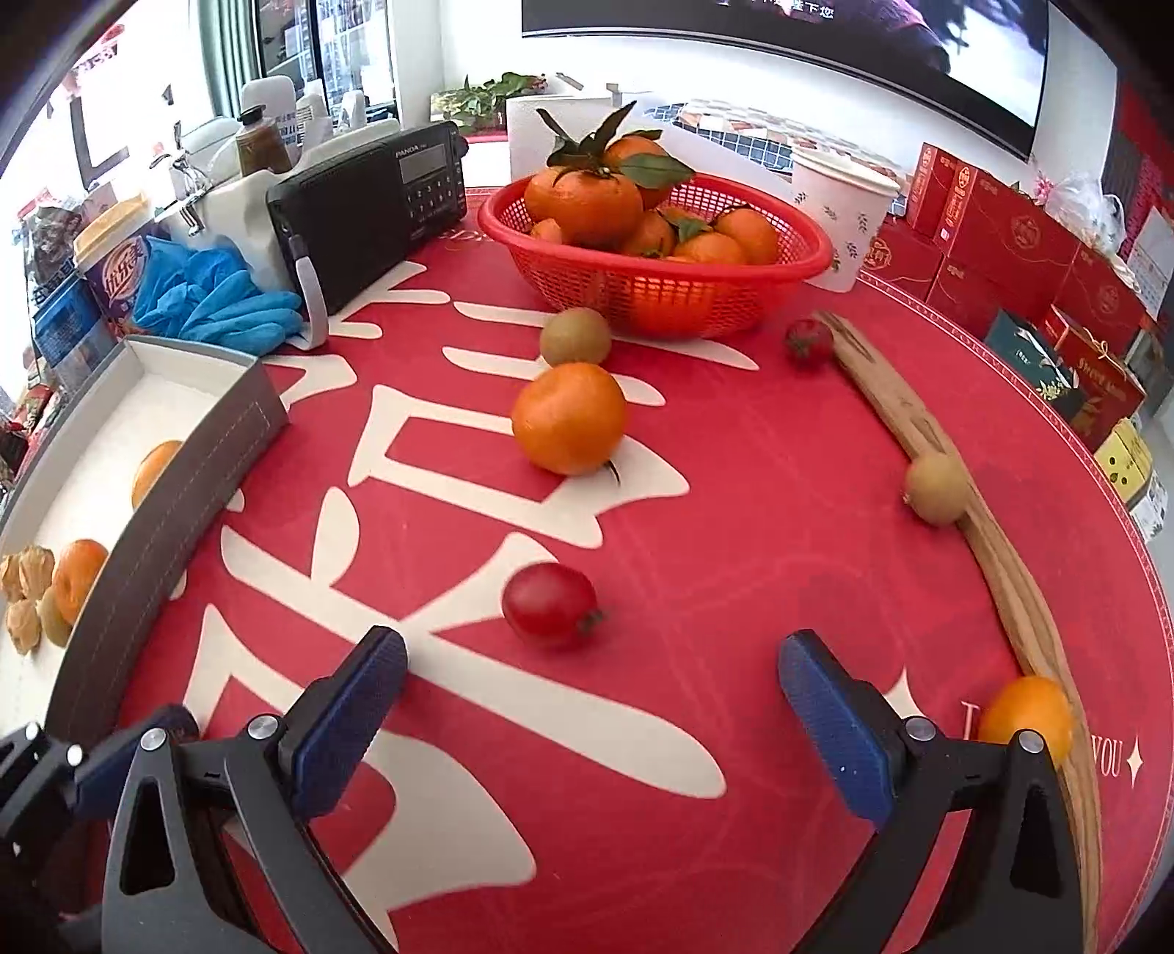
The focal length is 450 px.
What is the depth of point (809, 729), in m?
0.09
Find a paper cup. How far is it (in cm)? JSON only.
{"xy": [844, 213], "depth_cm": 19.1}
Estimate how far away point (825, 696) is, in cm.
8.2
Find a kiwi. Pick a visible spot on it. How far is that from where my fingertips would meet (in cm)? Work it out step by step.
Where the fingertips would meet: pixel (595, 626), depth ≈ 12.9 cm
Kiwi: pixel (574, 336), depth ≈ 16.2 cm
Forward = object depth − fingertip depth = 16.2 − 12.9 = 3.3 cm
Right of the fingertips ≈ -0.7 cm
Down from the fingertips ≈ -9.9 cm
Total distance = √(forward² + right² + down²) = √(3.3² + (-0.7)² + (-9.9)²) = 10.5 cm
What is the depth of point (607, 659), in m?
0.11
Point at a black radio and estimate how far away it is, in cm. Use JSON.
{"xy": [367, 213], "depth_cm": 20.2}
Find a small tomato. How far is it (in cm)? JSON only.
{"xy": [809, 340], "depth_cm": 17.3}
